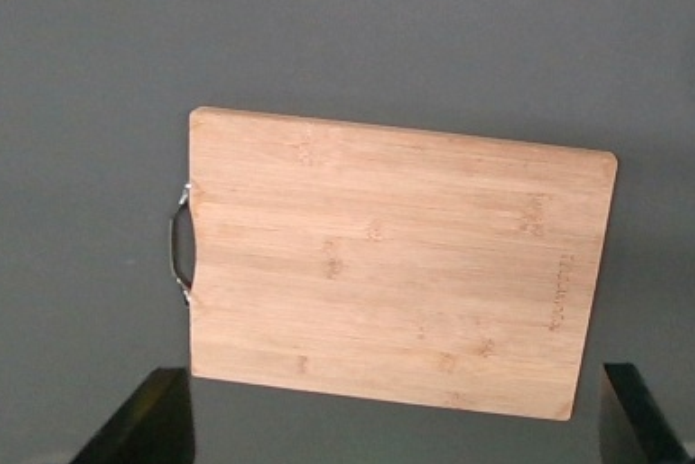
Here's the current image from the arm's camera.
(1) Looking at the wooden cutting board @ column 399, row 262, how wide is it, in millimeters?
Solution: The wooden cutting board @ column 399, row 262 has a width of 324 millimeters.
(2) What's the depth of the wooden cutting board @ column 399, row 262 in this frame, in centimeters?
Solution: The distance from the camera to the wooden cutting board @ column 399, row 262 is 56.1 centimeters.
